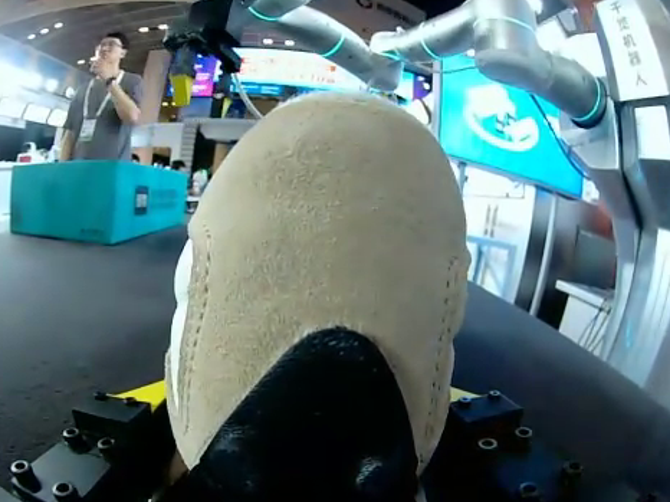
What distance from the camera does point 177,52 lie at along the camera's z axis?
286 millimetres

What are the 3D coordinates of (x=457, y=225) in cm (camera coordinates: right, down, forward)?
(2.8, -0.6, 6.6)

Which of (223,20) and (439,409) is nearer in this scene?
(439,409)

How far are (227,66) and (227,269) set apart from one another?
1.443 feet

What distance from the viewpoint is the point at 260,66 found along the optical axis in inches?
256.16

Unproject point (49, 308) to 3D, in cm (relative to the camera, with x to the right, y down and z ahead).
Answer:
(-23.0, 4.5, 16.2)

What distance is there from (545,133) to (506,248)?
1.11 metres

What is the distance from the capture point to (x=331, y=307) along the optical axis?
0.06 metres

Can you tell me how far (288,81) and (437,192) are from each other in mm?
7841

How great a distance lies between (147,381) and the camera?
12.8 cm

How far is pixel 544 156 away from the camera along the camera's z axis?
4.689ft

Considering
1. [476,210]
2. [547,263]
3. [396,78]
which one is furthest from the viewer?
[476,210]

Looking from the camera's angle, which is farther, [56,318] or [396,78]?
[396,78]

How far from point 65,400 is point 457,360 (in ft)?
0.85

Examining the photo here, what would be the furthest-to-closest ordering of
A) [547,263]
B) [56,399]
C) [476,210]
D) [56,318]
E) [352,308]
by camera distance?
[476,210] → [547,263] → [56,318] → [56,399] → [352,308]

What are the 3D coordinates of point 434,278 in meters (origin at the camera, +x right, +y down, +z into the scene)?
(0.022, 0.006, 0.063)

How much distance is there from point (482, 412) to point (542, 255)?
82.08 inches

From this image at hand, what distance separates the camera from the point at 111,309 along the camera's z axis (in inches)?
7.64

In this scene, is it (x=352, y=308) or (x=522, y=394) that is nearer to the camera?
(x=352, y=308)

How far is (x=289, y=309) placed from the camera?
5.5 centimetres

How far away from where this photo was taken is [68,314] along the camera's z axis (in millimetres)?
165

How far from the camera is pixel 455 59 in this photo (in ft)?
4.51

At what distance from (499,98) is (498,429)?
73.48 inches
